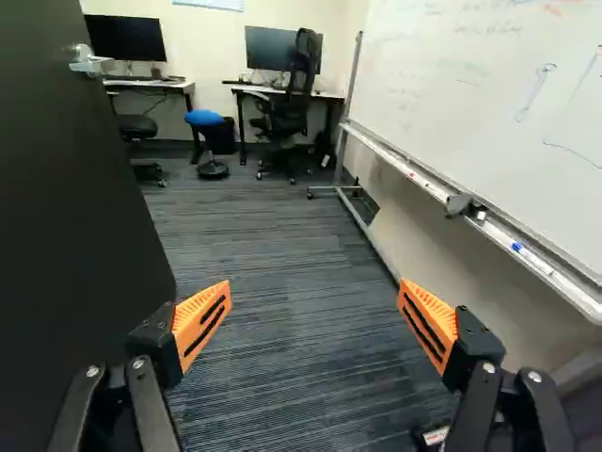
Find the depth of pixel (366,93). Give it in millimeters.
1493 mm
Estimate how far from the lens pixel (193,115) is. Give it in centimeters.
197.3 cm
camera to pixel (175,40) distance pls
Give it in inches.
91.3 in
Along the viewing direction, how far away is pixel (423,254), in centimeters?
121.8 cm
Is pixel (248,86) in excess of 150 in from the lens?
No
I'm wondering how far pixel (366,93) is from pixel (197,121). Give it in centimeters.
145.6 cm
